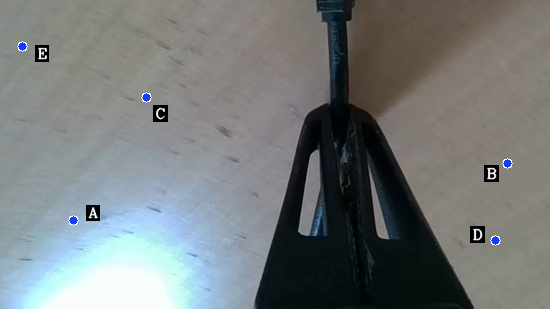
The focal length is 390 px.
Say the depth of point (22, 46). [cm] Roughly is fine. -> Around 11 centimetres
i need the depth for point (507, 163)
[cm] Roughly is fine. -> Around 10 centimetres
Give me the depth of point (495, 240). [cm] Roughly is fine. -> Around 12 centimetres
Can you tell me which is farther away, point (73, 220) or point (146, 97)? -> Point (73, 220)
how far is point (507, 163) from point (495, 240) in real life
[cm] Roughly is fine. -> Around 3 centimetres
